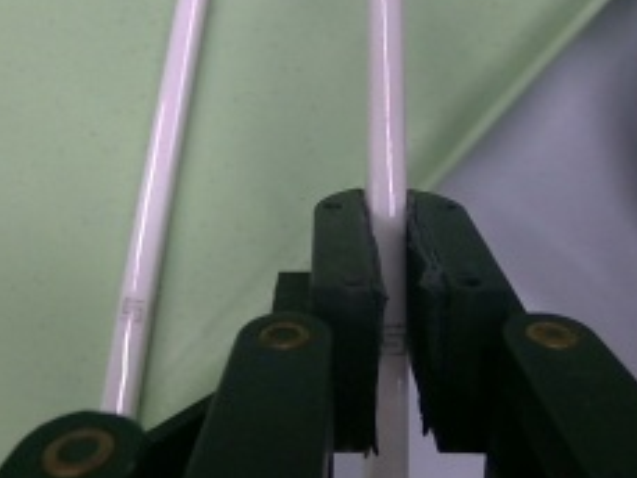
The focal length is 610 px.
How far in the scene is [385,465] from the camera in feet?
0.30

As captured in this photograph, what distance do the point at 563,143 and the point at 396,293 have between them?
0.244 ft

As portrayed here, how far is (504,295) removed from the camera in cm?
7.1

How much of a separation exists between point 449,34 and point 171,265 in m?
0.08

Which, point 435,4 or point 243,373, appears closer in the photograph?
point 243,373

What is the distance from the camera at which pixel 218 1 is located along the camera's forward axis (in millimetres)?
135

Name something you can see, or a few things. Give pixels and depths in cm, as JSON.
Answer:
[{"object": "chopstick", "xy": [385, 81], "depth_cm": 9.4}]

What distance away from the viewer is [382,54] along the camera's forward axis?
0.09 meters

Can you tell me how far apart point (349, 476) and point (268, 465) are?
0.09 m

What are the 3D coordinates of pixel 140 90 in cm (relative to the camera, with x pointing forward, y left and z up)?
(13.5, 4.0, 3.4)

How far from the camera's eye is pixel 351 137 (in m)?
0.14

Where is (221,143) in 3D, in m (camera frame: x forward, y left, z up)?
(0.137, 0.022, 0.022)

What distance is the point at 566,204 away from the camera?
0.14 meters

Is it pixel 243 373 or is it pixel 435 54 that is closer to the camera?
pixel 243 373

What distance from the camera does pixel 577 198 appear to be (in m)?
0.14

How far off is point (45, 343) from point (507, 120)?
11.8 cm

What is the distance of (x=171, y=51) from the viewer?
0.439 feet

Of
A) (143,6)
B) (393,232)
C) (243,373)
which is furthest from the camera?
(143,6)
